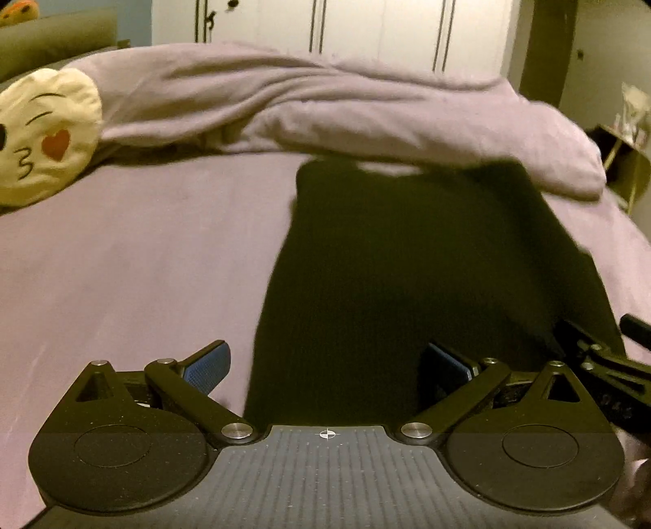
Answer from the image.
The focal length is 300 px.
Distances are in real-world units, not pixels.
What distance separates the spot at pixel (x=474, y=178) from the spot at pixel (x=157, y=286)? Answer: Approximately 336 millimeters.
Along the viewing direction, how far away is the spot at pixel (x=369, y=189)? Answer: Approximately 252 millimeters.
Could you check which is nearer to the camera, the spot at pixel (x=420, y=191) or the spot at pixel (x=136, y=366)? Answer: The spot at pixel (x=136, y=366).
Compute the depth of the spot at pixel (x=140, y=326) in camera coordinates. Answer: Approximately 211 millimeters.
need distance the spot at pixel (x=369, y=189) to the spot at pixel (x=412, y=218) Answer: Approximately 49 millimeters.
